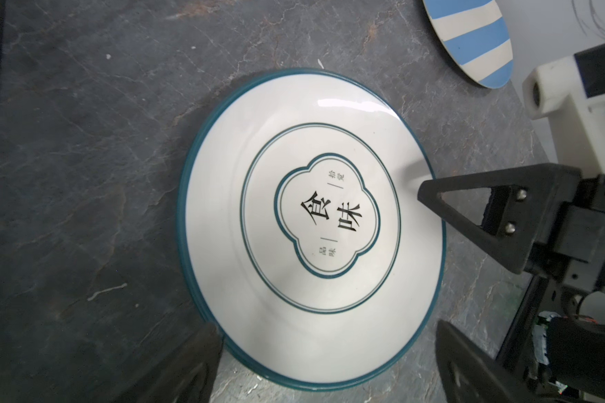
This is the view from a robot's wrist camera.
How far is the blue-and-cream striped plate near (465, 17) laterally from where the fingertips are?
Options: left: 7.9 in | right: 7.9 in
right: 7.9 in
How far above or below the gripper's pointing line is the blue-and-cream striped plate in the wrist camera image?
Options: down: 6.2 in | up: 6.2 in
up: 6.2 in
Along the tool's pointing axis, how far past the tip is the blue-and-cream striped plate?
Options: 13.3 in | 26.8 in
13.3 in
